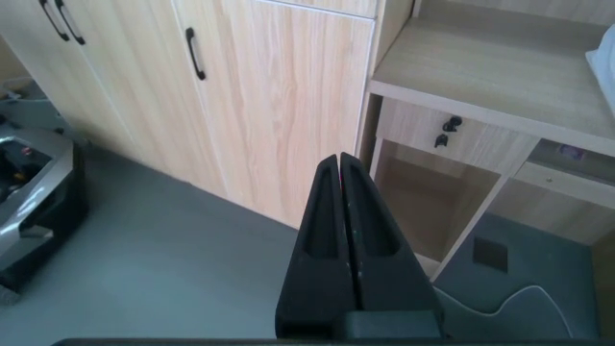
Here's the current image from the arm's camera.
(1) Pixel <26, 221> and the cabinet @ <279, 86>: which is further from the camera?
Solution: Pixel <26, 221>
(2) Give me the direct distance from pixel <323, 66> to the cabinet @ <279, 86>. Give it in centimeters. No need to be exact. Spell it out.
Solution: Eleven centimetres
(3) If I'm looking through this camera, how far away is pixel <200, 298>? Give it in centimeters. No need to be exact. Spell it out.
Solution: Ninety-one centimetres
(4) Please give distance of pixel <160, 166> from pixel <200, 298>. Give it in centimeters. No need to be exact. Spell it out.
Solution: Forty-eight centimetres
(5) Range to pixel <459, 92>? Give it in centimeters. No need to be exact. Spell it out.
Solution: Fifty-four centimetres
(6) Pixel <155, 45> nearer to the lens than pixel <160, 166>?
Solution: Yep
(7) Is pixel <504, 80> less than 30 centimetres out from the lens?
Solution: Nope
